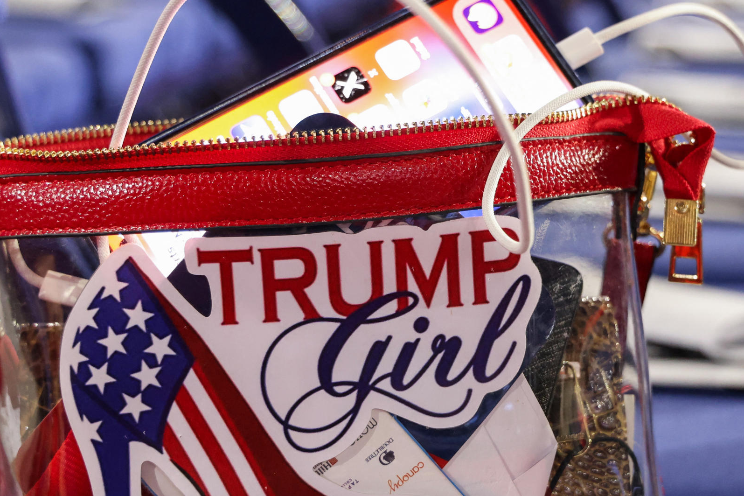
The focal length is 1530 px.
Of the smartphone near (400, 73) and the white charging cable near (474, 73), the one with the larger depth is the smartphone.
